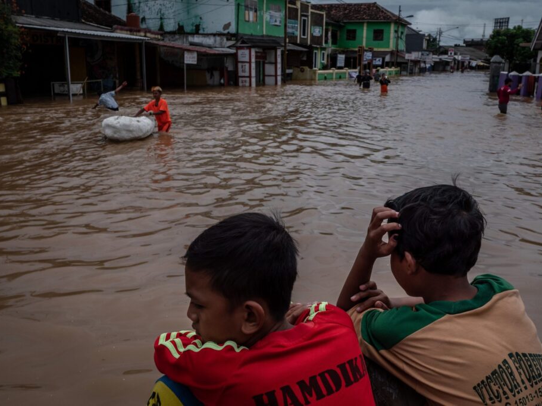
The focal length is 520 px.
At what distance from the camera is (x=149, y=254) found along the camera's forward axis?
4.68 meters

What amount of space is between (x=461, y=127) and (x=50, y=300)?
12.1 m

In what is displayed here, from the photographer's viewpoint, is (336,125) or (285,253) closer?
(285,253)

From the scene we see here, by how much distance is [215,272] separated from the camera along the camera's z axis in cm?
151

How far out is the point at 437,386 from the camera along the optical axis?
160cm

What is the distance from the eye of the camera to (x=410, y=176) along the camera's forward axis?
771 cm

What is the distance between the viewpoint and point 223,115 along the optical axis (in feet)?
51.5

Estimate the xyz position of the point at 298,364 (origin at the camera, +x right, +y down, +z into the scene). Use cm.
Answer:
(7, 43, 141)

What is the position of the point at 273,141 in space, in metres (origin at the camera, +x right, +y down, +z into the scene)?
(0.05, -1.28, 10.81)

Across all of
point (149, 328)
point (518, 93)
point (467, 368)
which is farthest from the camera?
point (518, 93)

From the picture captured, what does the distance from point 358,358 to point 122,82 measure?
27912 millimetres

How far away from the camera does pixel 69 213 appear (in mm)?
5869

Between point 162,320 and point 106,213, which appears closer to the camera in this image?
point 162,320

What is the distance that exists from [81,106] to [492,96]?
20.5m

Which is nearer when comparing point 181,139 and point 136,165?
point 136,165

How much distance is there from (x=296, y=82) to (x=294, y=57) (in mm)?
6813

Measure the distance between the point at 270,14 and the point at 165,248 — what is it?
112 ft

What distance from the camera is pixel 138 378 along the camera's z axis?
9.33 feet

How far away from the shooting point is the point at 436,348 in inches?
62.4

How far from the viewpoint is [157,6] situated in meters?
30.7

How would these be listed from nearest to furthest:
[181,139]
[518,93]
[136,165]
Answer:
1. [136,165]
2. [181,139]
3. [518,93]

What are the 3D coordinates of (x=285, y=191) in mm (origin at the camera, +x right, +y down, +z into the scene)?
(186, -147, 6771)

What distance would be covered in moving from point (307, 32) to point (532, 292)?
43399 mm
